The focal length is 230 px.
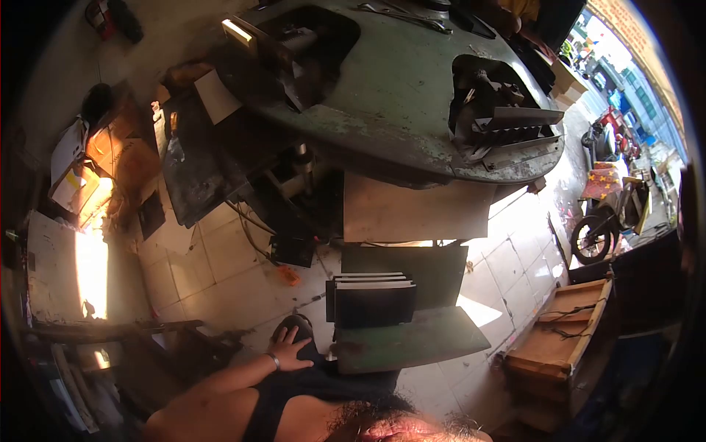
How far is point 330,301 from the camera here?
642 millimetres

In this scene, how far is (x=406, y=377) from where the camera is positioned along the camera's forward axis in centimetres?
93.8

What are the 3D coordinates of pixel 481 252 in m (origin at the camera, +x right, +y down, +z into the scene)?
(0.786, 0.184, 1.161)

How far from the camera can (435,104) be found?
0.347 m

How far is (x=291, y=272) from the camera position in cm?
107.7

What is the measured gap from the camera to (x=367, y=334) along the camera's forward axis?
62.0 cm

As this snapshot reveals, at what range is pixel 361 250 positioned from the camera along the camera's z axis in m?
0.684

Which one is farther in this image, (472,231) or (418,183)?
(472,231)

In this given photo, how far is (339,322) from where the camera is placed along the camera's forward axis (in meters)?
0.655

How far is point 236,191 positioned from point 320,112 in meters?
0.201

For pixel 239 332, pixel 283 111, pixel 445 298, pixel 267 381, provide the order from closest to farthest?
1. pixel 283 111
2. pixel 267 381
3. pixel 445 298
4. pixel 239 332

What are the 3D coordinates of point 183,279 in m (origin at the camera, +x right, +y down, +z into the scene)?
(-0.905, 0.319, 0.992)

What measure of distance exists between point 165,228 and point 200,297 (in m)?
0.474

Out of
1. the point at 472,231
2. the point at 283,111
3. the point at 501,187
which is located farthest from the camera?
the point at 472,231

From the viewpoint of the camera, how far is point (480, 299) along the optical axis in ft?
3.539

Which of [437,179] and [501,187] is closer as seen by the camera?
[437,179]

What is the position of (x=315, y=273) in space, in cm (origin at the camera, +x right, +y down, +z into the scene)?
(-15.4, 25.6, 110.7)

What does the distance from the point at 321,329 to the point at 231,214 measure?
0.761 metres

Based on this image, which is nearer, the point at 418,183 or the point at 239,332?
the point at 418,183

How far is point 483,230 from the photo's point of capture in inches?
23.98

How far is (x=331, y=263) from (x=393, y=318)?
1.777 feet

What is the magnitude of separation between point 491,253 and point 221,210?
5.232 feet

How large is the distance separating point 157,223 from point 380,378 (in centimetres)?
142.5
